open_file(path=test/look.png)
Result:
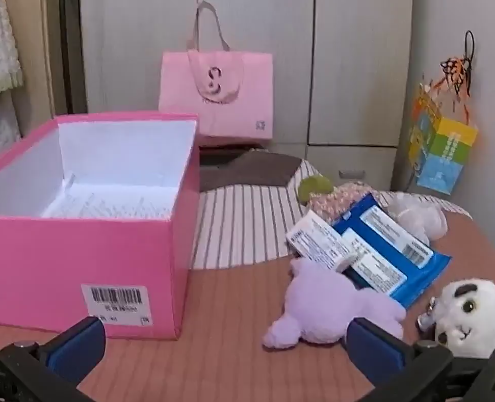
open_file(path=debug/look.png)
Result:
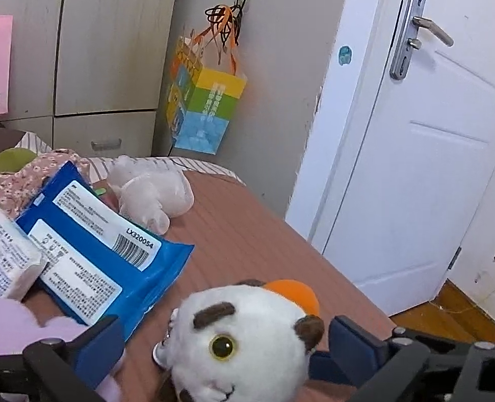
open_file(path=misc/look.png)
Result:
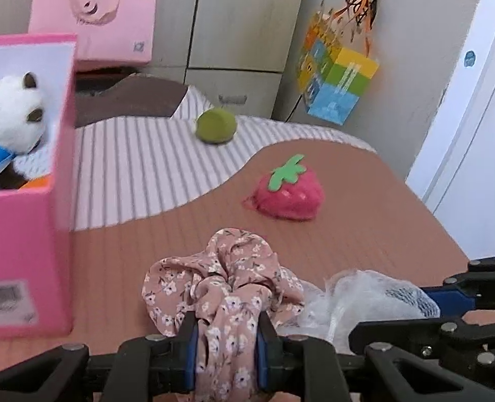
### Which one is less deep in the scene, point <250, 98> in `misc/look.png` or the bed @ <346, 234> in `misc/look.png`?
The bed @ <346, 234> in `misc/look.png` is in front.

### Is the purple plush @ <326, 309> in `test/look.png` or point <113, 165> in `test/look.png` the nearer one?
That would be the purple plush @ <326, 309> in `test/look.png`.

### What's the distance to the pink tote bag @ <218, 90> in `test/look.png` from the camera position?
100 cm from the camera.

